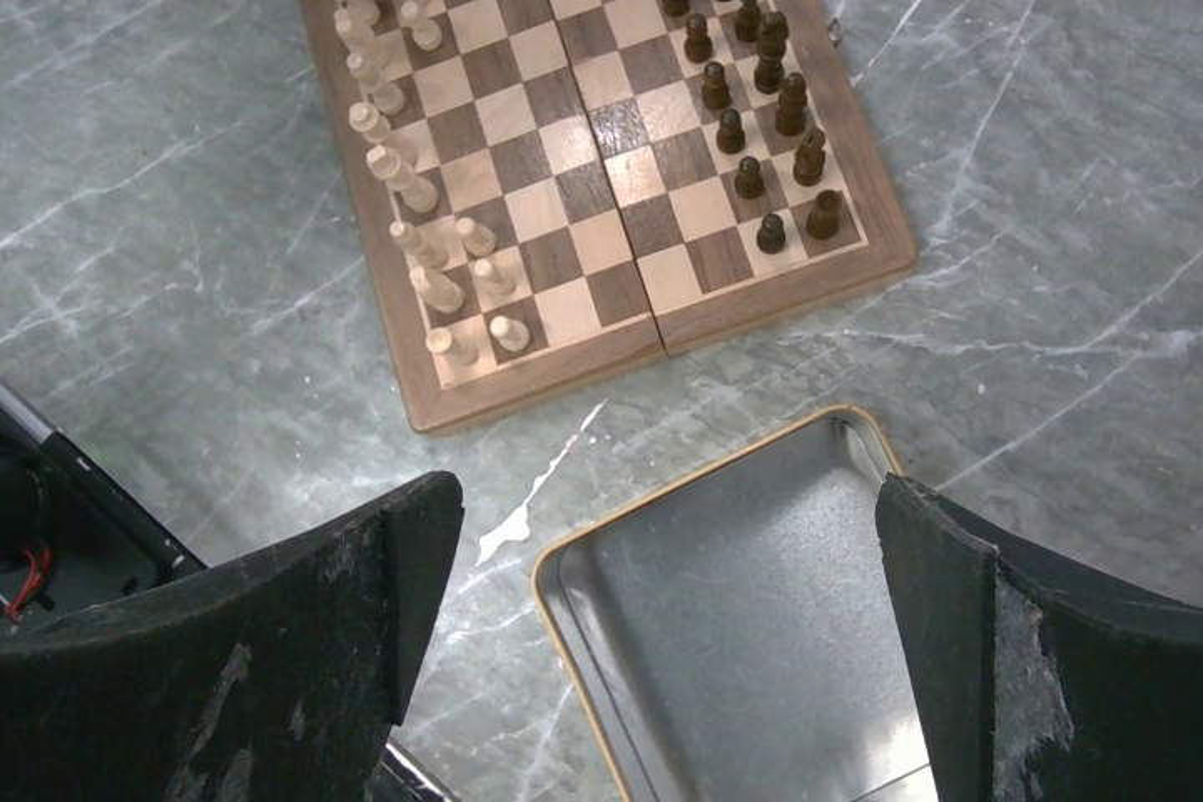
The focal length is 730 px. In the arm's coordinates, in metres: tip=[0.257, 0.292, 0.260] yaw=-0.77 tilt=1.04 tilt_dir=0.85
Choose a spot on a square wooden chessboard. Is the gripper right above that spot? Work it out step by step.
Square wooden chessboard: pixel (555, 124)
Where the gripper would land: (718, 507)
Error right in the image ~ -0.091 m
Error up in the image ~ 0.213 m
Image right, in the arm's axes = (cos(yaw), sin(yaw)) = (cos(-0.77), sin(-0.77)) = (0.718, -0.696)
Image up, in the arm's axes = (-sin(yaw), cos(yaw)) = (0.696, 0.718)
Move = error right * image right + error up * image up = -0.091 * (0.718, -0.696) + 0.213 * (0.696, 0.718) = (0.083, 0.216) m
Goal = tip + move = (0.257, 0.292) + (0.083, 0.216) = (0.340, 0.508) m
Length of the move = sqrt(0.083**2 + 0.216**2) = 0.231 m
Lined up (within 0.02 m)? 0.231 >= 0.02, so no
